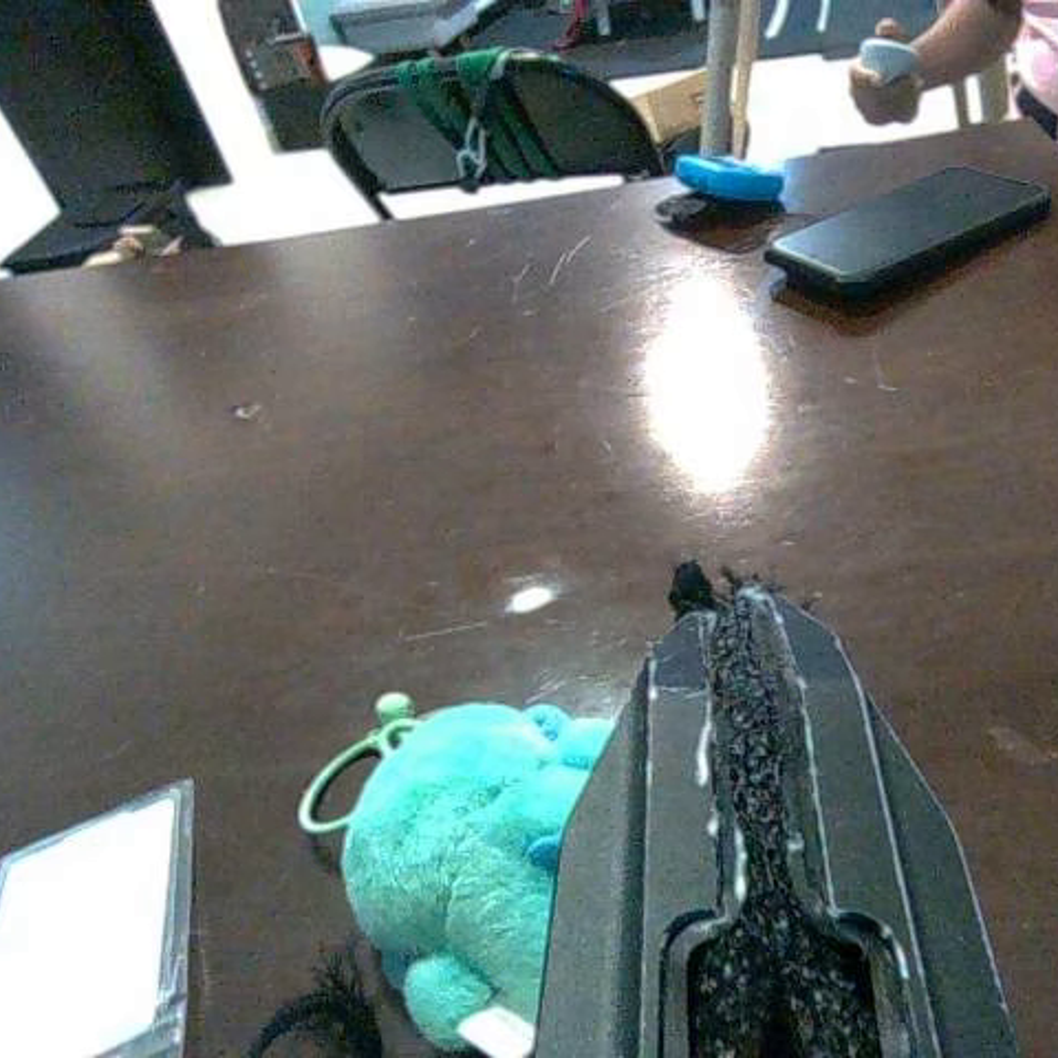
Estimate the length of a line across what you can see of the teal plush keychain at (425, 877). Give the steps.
Actual size ≈ 7.5 cm
Edge pixels: (396, 991), (472, 703)
Size in pixels = √((472 - 396)² + (991 - 703)²) = 298 px
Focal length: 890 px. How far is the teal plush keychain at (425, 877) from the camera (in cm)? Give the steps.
Depth = focal length · actual size / size in pixels = 890 · 7.5 / 298 = 22.4 cm
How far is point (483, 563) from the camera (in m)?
0.357
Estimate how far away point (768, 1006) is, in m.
0.063
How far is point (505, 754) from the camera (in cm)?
23.2
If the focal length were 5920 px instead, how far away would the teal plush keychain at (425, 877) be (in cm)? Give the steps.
Depth = focal length · actual size / size in pixels = 5920 · 7.5 / 298 = 149.0 cm
